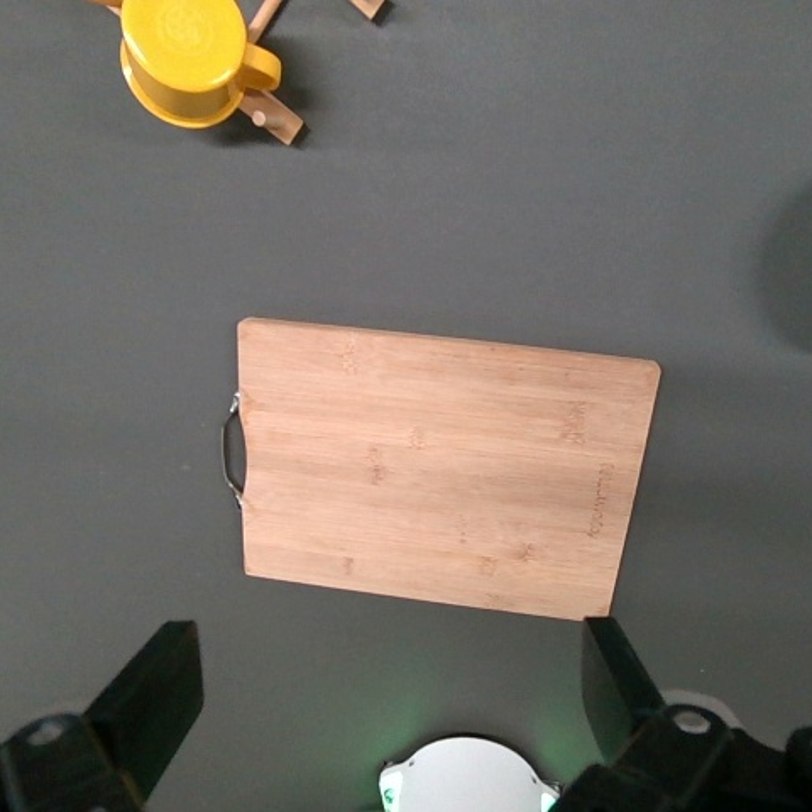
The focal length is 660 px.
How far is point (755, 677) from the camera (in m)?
0.592
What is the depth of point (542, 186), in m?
0.470
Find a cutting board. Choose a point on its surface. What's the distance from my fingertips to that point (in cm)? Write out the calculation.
Where the fingertips would meet: at (393, 661), depth ≈ 16.4 cm
Cutting board: at (460, 472), depth ≈ 54.1 cm
Ahead = object depth − fingertip depth = 54.1 − 16.4 = 37.7 cm
Right of the fingertips ≈ 3.2 cm
Down from the fingertips ≈ -1.3 cm
Total distance = √(ahead² + right² + down²) = √(37.7² + 3.2² + (-1.3)²) = 37.9 cm
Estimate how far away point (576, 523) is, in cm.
54.7
